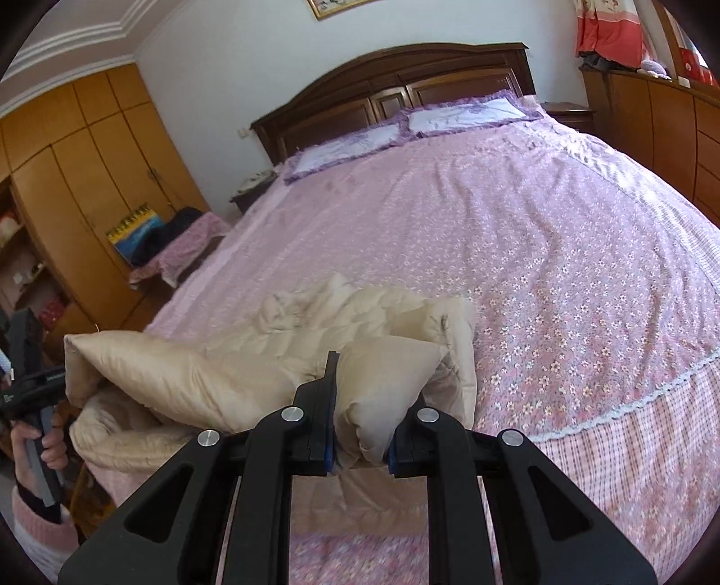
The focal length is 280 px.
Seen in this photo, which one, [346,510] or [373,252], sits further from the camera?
[373,252]

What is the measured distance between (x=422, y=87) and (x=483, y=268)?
1.637 m

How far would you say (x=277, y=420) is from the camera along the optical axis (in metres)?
0.073

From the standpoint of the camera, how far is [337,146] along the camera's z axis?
150.2 centimetres

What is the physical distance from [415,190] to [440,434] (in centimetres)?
72.7

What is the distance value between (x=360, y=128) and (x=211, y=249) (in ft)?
4.274

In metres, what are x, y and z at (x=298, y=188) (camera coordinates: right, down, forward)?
(-0.284, -0.509, 1.250)

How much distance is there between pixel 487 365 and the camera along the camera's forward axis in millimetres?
262

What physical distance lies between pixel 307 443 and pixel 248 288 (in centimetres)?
62.6

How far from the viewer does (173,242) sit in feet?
4.794

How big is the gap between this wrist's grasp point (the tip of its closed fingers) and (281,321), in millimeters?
331

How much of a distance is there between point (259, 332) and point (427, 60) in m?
1.879

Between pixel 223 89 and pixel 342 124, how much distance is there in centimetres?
108.8

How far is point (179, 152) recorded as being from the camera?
1984 millimetres

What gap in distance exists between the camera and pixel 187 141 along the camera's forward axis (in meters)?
1.914

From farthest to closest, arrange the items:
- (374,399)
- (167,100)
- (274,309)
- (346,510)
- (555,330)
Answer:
(167,100) > (274,309) > (555,330) > (346,510) > (374,399)

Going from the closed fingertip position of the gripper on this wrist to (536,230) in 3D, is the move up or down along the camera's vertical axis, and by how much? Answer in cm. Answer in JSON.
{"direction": "up", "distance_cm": 14.5}

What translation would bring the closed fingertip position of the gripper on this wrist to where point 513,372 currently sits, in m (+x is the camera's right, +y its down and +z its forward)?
(0.157, 0.042, 0.115)

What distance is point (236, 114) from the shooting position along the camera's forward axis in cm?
173.5

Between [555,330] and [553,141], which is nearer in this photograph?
[555,330]

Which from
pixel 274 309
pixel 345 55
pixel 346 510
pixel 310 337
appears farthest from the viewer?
pixel 345 55

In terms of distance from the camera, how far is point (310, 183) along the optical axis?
1.241 metres

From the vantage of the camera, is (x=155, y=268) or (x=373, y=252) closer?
(x=373, y=252)

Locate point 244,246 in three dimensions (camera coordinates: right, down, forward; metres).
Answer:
(-0.401, -0.171, 0.923)

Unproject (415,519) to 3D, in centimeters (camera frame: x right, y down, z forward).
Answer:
(4.5, 17.5, 16.2)

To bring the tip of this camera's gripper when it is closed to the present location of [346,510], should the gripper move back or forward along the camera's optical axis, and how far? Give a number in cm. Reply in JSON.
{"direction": "forward", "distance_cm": 5.9}

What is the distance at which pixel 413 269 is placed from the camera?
44.8 cm
